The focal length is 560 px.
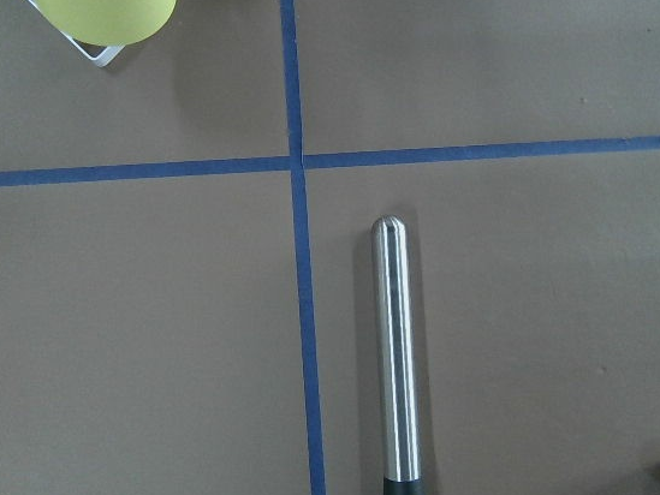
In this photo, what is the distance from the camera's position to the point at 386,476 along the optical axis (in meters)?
0.371

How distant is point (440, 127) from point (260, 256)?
0.505 feet

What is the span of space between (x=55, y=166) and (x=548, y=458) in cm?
39.3

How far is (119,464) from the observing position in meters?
0.371

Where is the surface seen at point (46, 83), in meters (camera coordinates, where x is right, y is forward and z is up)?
(-0.191, 0.372, 0.110)

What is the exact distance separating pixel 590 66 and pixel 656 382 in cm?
22.9

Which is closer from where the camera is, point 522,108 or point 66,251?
point 66,251

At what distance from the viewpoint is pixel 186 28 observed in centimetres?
37.9

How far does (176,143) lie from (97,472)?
22.7 centimetres

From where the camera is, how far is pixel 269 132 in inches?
15.05

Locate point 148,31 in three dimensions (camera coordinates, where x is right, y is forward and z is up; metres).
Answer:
(-0.097, 0.296, 0.115)

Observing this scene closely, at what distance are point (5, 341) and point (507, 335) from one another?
0.340 metres

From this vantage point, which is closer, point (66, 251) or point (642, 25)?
point (66, 251)

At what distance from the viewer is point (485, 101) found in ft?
1.293

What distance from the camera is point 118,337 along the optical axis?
37.2 cm

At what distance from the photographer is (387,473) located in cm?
37.0

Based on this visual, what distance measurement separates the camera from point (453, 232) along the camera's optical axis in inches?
15.39

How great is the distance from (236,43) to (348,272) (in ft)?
0.572

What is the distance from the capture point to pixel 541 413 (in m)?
0.393

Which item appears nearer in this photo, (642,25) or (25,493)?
(25,493)

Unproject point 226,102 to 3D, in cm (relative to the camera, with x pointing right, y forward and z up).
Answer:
(-7.1, 38.0, 9.9)
